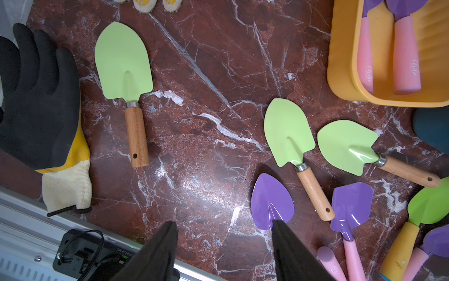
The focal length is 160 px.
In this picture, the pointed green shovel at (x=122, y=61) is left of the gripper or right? left
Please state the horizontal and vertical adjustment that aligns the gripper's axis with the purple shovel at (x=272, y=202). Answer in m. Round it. right: 0.08 meters, down: 0.12 meters
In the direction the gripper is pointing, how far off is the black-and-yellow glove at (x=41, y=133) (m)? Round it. about 0.13 meters
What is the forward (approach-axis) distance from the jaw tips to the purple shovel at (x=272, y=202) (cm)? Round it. about 13 centimeters
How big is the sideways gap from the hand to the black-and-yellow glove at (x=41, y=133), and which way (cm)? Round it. left: 25 centimeters
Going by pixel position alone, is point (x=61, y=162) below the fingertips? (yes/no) no
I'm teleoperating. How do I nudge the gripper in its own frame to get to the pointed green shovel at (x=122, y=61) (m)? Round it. left: 0.15 meters, up: 0.08 meters, forward: 0.19 meters
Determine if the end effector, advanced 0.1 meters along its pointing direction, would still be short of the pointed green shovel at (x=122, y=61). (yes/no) yes
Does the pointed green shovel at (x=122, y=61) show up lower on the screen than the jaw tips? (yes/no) no
